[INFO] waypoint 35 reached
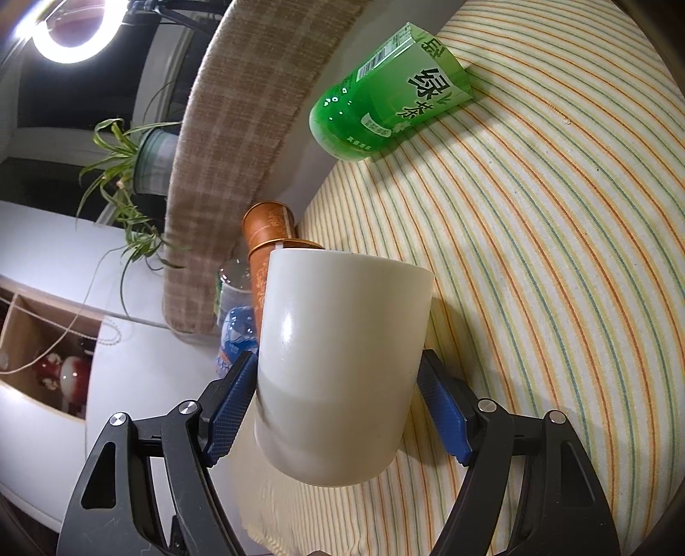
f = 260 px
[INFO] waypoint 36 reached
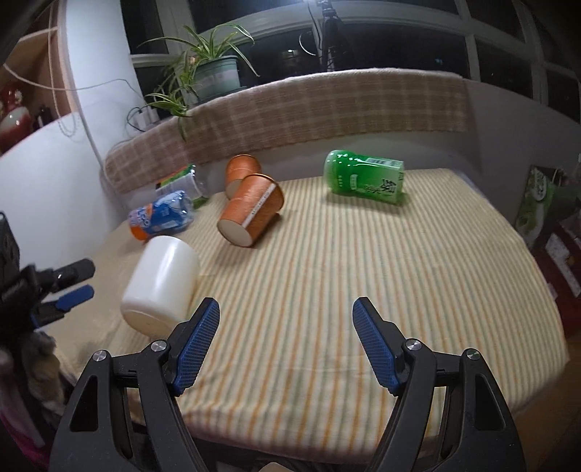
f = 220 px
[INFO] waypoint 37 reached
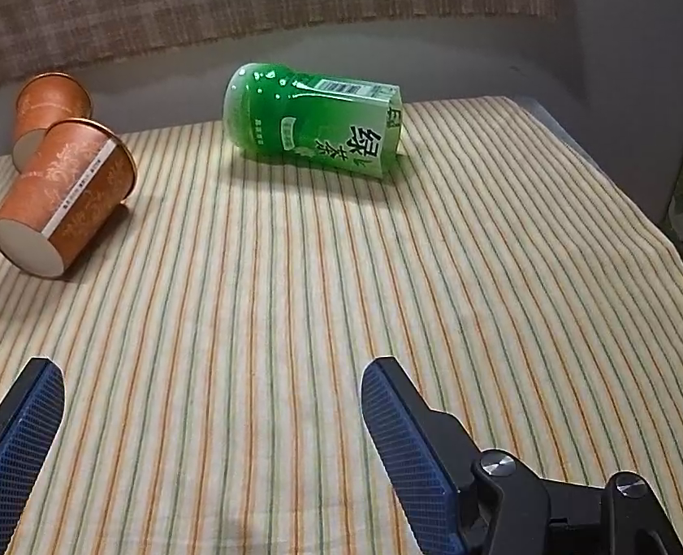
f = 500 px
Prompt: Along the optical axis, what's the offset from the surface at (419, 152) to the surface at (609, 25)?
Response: 9 cm.

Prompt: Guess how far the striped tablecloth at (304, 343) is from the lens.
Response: 23 cm.

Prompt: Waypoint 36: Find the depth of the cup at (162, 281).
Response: 19 cm.

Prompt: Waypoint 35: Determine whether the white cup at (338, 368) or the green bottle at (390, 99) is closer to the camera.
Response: The white cup.

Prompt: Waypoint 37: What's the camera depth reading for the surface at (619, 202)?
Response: 31 cm.

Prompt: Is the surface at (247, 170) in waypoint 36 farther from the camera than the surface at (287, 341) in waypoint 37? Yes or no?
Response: Yes.

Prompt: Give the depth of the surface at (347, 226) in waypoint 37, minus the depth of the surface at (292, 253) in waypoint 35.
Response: 21 cm.

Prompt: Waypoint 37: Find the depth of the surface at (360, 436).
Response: 20 cm.

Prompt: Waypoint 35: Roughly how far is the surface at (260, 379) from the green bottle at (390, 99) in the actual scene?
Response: 17 cm.

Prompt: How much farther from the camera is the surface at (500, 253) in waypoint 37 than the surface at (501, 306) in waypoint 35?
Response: 18 cm.

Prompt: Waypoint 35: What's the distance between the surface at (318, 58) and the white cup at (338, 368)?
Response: 30 cm.

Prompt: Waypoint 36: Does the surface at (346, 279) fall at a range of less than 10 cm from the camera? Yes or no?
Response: No.

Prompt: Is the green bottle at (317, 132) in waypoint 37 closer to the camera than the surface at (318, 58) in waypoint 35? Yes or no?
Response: No.

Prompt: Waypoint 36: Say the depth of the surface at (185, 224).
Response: 39 cm.

